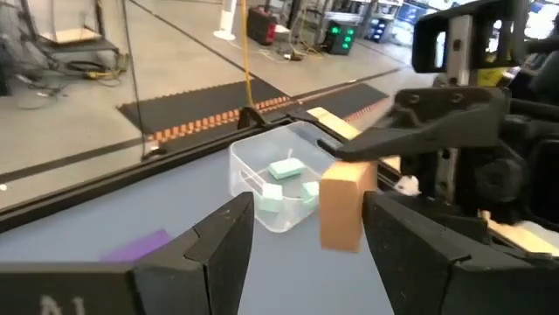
What distance is the salmon block from the camera at?
[A] 110 mm
[B] 314 mm
[C] 186 mm
[D] 531 mm
A
aligned with the salmon block within 40 mm?
[A] No
[B] Yes
B
